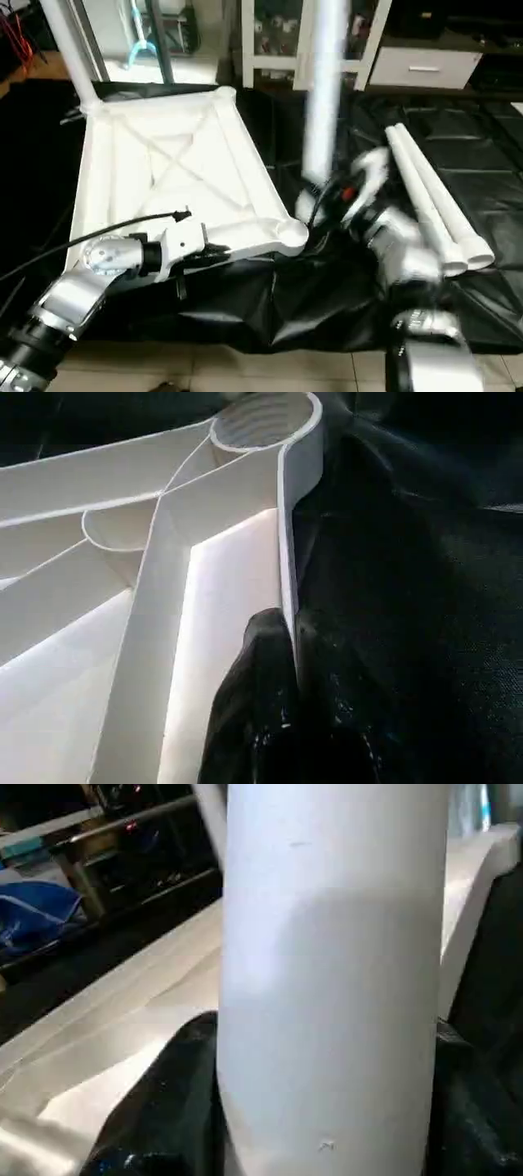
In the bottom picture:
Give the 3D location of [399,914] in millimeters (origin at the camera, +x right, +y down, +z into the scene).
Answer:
(22, -10, 66)

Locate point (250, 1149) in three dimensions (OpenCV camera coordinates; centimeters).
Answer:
(-0.2, 2.9, 7.2)

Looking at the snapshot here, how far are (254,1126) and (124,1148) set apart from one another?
0.02 metres

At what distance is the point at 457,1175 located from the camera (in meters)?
0.07

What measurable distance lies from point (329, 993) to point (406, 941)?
0.02 meters

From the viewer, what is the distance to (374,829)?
0.06 metres

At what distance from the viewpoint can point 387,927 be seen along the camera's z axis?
0.07m

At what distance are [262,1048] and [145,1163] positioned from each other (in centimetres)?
2.4

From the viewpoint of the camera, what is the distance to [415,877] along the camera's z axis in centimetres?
6.7

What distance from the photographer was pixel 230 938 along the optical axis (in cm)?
7.6

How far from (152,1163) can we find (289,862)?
1.96 inches

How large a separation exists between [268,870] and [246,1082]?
0.04 metres

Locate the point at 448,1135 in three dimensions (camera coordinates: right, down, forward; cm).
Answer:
(3.2, 2.6, 6.9)

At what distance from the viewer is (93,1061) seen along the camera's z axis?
31.1 cm

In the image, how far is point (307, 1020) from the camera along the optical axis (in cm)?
6.5

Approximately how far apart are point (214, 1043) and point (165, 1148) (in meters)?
0.03

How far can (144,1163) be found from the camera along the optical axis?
0.06 meters

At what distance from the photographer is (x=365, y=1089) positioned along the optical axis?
0.07 m
